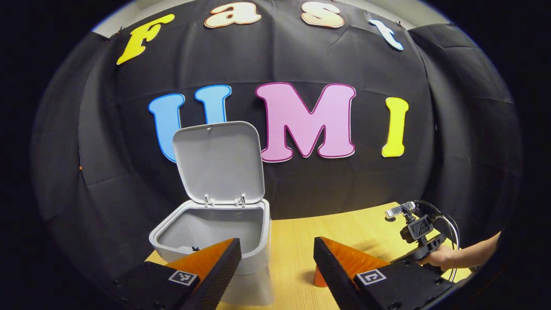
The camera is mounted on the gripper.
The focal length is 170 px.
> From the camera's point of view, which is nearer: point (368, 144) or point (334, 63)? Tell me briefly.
Going with point (334, 63).
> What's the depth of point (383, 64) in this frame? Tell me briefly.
Point (383, 64) sits about 499 mm away.
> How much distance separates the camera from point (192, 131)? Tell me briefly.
Roughly 309 mm.
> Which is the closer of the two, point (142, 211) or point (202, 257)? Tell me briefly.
Looks like point (202, 257).
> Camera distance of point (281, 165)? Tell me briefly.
I'd estimate 604 mm.
